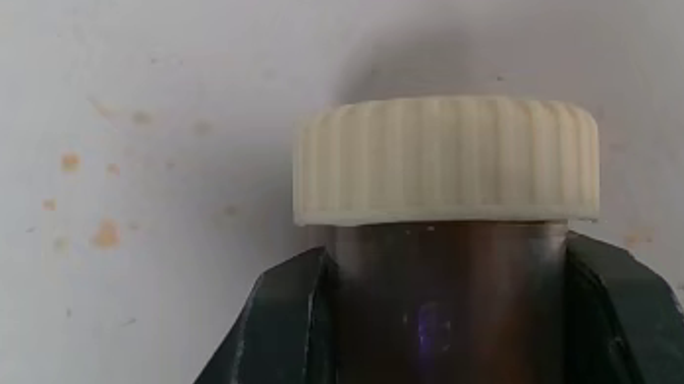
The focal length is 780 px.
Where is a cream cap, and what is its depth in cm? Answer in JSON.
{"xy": [449, 158], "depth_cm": 7.8}
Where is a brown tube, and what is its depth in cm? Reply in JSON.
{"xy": [449, 314], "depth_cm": 7.8}
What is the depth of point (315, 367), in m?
0.07
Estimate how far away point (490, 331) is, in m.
0.08
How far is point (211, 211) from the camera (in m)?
0.10
